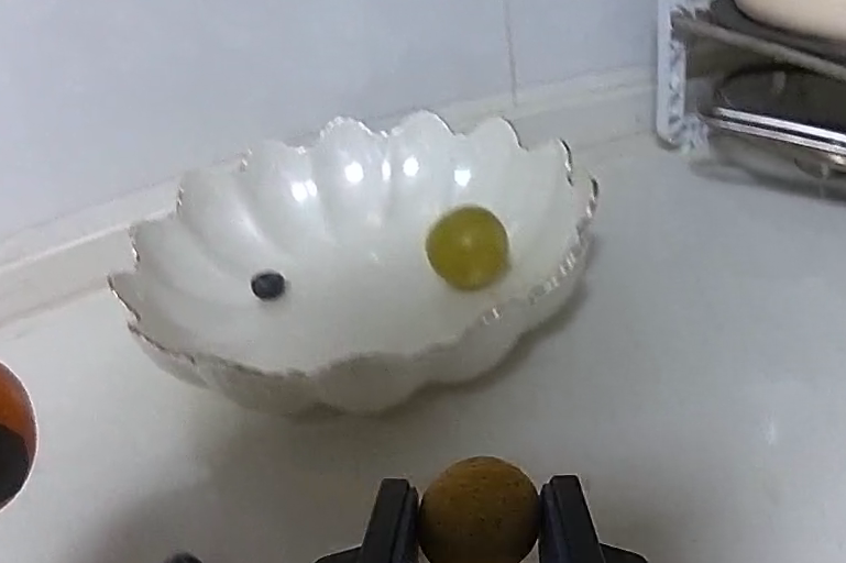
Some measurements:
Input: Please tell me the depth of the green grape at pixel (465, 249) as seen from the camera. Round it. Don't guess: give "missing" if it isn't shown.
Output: 39 centimetres
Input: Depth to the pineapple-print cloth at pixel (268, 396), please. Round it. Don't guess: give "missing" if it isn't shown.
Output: missing
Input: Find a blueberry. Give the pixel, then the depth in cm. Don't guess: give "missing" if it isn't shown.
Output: (271, 285), 42 centimetres
